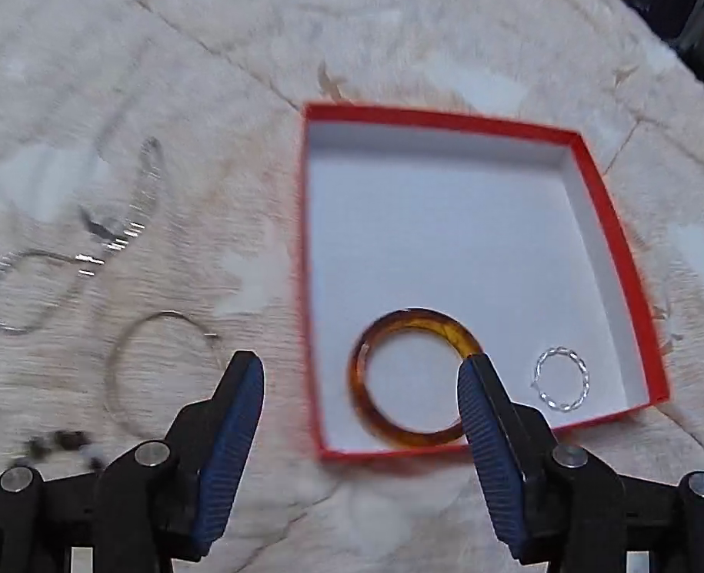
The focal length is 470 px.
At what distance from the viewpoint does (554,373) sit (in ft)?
0.900

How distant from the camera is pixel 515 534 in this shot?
0.228ft

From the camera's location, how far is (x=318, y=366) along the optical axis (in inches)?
9.77

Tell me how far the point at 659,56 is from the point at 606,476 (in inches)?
26.07

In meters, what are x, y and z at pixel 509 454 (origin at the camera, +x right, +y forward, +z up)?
(0.029, 0.081, -0.032)

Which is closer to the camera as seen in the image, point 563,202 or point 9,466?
point 9,466

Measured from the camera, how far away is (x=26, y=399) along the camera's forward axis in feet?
0.689

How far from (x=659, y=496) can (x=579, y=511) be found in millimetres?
21

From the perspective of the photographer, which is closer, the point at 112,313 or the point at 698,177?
the point at 112,313

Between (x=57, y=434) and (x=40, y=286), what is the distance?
8.8 cm

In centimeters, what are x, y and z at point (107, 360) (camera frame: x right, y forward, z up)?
(-13.1, 22.8, -4.2)

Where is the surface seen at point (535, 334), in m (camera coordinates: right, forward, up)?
(0.116, 0.285, -0.032)

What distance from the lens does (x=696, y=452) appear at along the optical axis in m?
0.249

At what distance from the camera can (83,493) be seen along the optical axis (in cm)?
7.0

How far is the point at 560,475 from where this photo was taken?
72 millimetres

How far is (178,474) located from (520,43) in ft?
1.731

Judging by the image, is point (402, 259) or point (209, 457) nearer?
point (209, 457)

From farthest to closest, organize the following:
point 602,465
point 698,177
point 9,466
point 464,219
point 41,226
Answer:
point 698,177
point 464,219
point 41,226
point 9,466
point 602,465

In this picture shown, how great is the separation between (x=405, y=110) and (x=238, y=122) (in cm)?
11.9

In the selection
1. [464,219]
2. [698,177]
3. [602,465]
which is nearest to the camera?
[602,465]

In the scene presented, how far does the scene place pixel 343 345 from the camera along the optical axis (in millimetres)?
258

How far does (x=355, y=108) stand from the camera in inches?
11.77

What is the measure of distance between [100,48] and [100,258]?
8.92 inches
